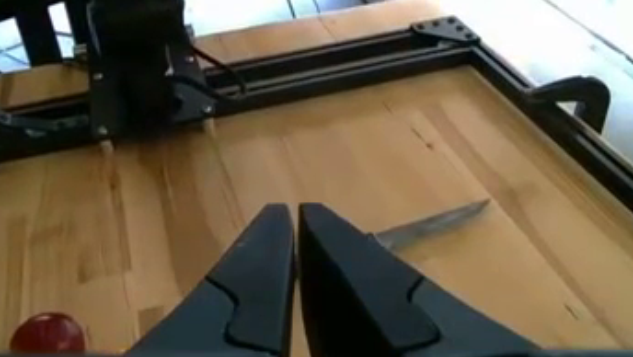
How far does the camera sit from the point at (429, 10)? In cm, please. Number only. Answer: 76.6
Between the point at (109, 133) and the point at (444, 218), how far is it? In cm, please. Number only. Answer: 32.2
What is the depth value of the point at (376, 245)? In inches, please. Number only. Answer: 3.5
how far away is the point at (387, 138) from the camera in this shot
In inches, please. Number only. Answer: 23.4
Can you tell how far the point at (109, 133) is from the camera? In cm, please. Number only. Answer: 56.9
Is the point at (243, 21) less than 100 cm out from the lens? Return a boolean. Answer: false
